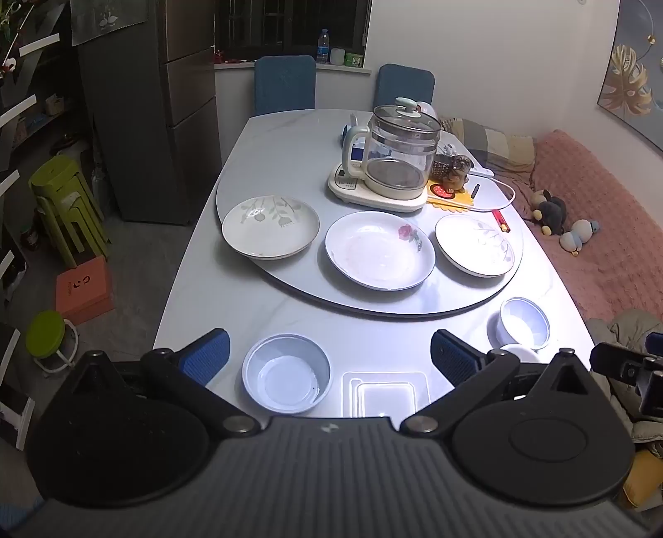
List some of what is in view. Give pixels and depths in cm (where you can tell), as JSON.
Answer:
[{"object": "glass kettle", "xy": [398, 153]}, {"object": "round grey turntable", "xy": [289, 165], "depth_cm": 82.3}]

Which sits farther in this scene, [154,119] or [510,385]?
[154,119]

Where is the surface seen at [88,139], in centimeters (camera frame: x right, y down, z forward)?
(-181.7, -90.6, 166.2)

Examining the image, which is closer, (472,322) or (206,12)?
(472,322)

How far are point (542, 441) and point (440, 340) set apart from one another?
0.08m

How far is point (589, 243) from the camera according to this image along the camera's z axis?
4.109ft

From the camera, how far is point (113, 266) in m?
1.50

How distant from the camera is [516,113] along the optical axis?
172.7 centimetres

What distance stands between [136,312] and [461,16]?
8.203 feet

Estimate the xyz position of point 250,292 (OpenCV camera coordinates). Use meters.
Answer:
(-0.140, 0.056, 0.526)

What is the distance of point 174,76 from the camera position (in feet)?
3.84

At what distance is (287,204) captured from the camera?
641 millimetres

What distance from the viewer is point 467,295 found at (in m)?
0.54

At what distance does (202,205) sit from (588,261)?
7.687 ft

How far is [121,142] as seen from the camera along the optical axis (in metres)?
1.35

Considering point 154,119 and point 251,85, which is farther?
point 251,85

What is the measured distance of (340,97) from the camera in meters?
1.77

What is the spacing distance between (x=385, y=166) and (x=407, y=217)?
0.425 ft
